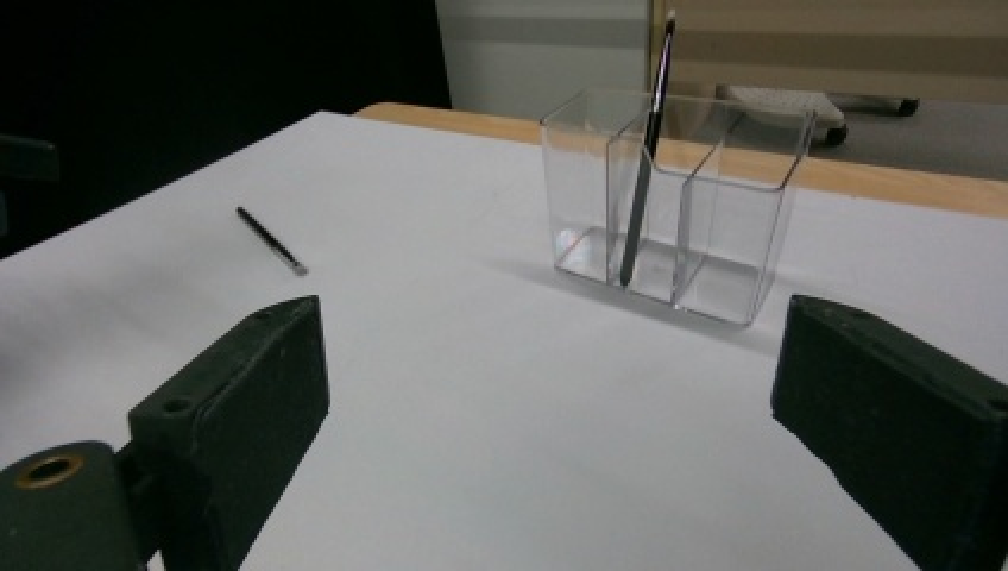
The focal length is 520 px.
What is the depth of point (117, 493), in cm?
5.3
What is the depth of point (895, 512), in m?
0.074
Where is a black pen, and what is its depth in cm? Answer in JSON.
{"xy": [652, 129], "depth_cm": 29.3}
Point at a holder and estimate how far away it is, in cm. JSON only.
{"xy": [733, 146], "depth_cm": 28.4}
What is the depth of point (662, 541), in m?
0.200
